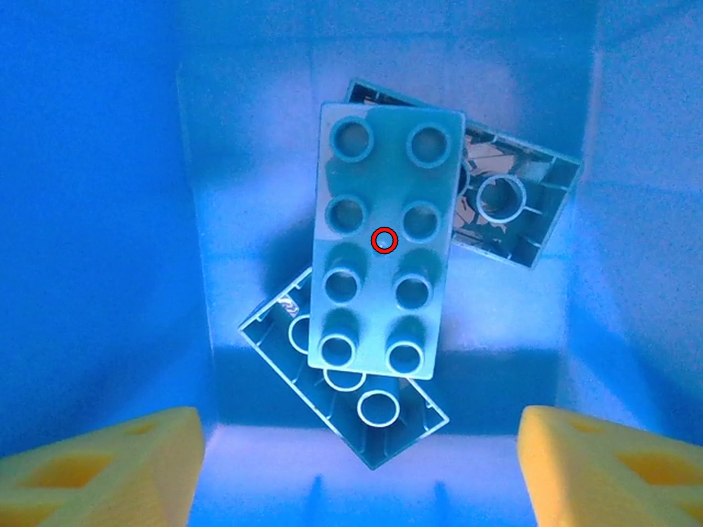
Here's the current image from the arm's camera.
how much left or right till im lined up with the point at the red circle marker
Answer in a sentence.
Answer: The left/right gap between the gripper fingers and the point at the red circle marker measures 6 millimeters right.
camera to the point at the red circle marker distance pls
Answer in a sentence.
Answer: From the viewpoint of this photo, the point at the red circle marker is 101 millimeters away.
